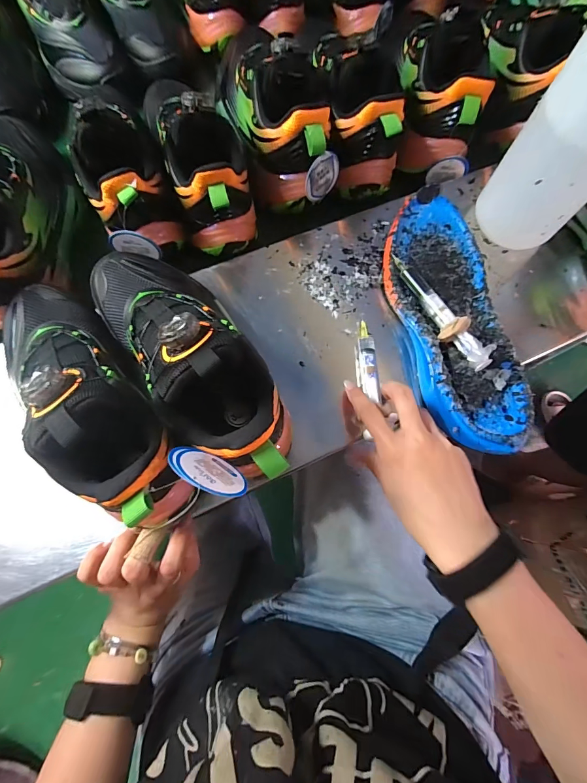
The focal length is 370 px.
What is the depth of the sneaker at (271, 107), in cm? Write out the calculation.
Opposite edges: (244, 29), (320, 201)
Real size across the view ≈ 21.6 cm
Size in pixels = sqrt((320 - 244)^2 + (201 - 29)^2) = 188 px
Depth = focal length * real size / size in pixels = 370 * 21.6 / 188 = 42.5 cm
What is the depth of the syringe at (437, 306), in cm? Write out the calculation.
Opposite edges: (392, 260), (494, 351)
Real size across the view ≈ 13.0 cm
Size in pixels = sqrt((494 - 392)^2 + (351 - 260)^2) = 137 px
Depth = focal length * real size / size in pixels = 370 * 13.0 / 137 = 35.1 cm
